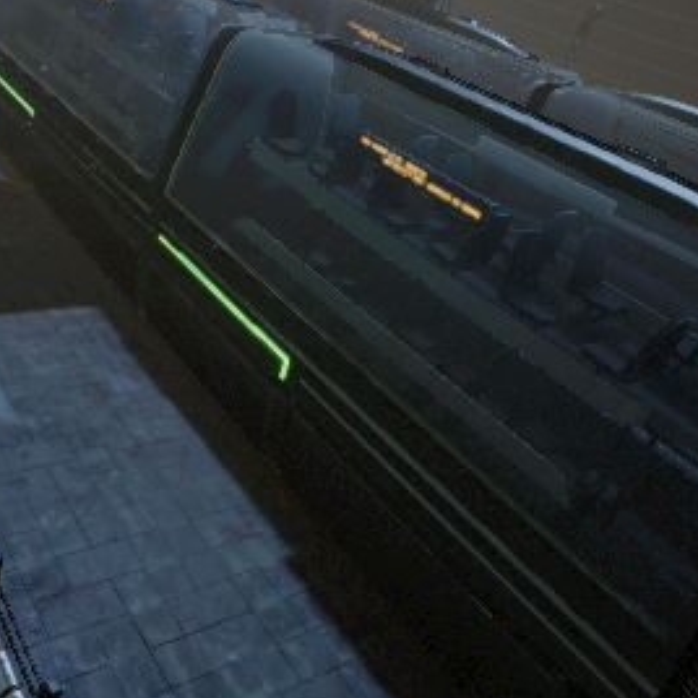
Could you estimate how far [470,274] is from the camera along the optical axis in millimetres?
10434

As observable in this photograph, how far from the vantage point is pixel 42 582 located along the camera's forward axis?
853 cm

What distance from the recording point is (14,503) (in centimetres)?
915

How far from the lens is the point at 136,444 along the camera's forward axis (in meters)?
10.7

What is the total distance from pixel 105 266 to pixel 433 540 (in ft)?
24.3

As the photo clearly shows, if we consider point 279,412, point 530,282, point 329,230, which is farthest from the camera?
point 329,230

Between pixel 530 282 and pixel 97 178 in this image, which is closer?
pixel 530 282

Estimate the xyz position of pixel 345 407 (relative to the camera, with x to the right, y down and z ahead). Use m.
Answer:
(-0.11, 0.58, 9.91)

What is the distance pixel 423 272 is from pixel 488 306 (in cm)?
83

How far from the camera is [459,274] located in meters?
10.3

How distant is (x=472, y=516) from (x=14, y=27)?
14290 mm

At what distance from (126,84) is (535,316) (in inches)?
427

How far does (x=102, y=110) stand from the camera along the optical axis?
44.0ft

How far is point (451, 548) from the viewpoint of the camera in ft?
30.1

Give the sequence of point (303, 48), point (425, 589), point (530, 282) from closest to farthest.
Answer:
1. point (530, 282)
2. point (425, 589)
3. point (303, 48)

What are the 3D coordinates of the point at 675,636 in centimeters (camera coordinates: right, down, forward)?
(238, 206, 771)

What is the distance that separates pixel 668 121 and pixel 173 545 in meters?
27.8

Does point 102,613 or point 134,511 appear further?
point 134,511

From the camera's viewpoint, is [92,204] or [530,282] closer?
[530,282]

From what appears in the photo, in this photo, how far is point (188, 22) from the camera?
45.9ft

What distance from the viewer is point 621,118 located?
108ft

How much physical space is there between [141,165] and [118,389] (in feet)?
13.5

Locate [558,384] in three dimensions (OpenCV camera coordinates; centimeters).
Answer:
(241, 29, 1107)
